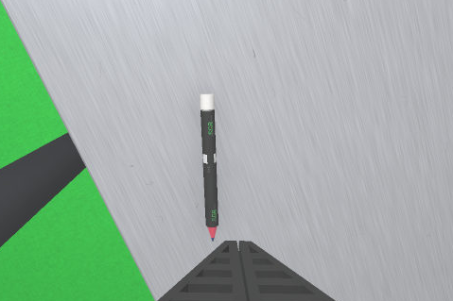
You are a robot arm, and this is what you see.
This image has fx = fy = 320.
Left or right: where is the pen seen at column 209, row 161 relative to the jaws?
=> left
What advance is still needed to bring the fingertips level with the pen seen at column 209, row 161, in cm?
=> 9.2
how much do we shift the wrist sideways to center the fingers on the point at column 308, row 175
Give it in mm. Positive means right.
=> 58
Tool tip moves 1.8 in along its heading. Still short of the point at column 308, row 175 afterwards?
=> yes
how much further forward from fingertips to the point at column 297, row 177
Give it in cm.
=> 10.5
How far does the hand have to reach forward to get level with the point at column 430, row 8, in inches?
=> 4.2
